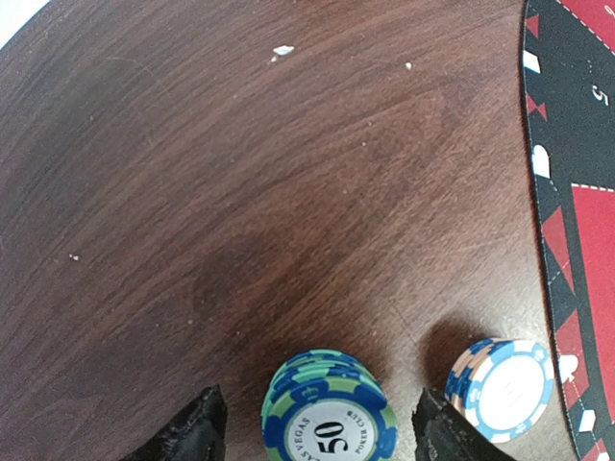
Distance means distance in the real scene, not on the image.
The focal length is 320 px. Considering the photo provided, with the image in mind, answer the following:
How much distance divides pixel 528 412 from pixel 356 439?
0.221 ft

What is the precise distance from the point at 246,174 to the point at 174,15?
0.100 meters

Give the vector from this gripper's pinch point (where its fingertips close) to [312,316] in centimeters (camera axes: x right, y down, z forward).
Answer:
(-0.2, -2.6, 2.0)

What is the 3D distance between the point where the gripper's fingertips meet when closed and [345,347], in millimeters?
26

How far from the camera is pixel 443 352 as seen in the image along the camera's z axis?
0.369ft

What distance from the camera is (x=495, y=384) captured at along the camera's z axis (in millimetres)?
92

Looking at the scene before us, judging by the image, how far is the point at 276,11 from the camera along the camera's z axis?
0.414ft

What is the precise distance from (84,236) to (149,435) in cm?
8.9

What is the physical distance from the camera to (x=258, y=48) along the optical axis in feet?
0.406

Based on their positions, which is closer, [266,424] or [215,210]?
[266,424]

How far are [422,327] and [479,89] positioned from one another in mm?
108

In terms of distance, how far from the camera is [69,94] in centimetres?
12.1

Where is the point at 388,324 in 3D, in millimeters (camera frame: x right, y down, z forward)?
(26, 31, 113)

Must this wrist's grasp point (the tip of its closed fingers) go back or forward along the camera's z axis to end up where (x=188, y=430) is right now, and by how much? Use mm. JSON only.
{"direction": "back", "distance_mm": 27}

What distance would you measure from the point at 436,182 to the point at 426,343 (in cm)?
6.2

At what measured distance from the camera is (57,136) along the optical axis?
11.9 cm

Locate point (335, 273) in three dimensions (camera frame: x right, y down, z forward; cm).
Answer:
(0.7, 1.2, 11.5)

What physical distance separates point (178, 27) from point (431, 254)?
0.156 metres

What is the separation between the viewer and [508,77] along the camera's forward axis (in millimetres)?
125

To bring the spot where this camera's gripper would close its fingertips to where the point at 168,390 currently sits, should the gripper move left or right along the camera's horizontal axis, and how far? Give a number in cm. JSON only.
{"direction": "left", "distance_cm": 5.9}

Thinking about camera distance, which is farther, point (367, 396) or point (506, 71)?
point (506, 71)

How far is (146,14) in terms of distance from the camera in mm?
126

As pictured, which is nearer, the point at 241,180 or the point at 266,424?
the point at 266,424

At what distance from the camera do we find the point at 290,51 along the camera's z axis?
4.88 inches

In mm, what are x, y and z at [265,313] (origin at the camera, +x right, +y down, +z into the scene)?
(-18, 26, 113)
